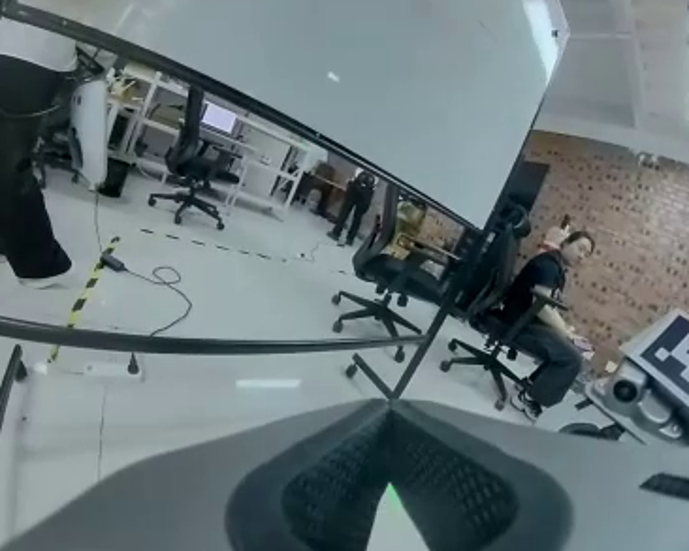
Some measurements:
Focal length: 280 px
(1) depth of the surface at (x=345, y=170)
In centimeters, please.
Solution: Approx. 458.2 cm
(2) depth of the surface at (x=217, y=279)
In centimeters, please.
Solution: Approx. 180.0 cm
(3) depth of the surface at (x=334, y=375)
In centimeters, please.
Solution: Approx. 143.5 cm
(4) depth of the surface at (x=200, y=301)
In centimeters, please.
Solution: Approx. 149.4 cm
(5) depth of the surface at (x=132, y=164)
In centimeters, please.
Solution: Approx. 297.0 cm
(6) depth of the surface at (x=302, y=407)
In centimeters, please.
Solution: Approx. 114.5 cm
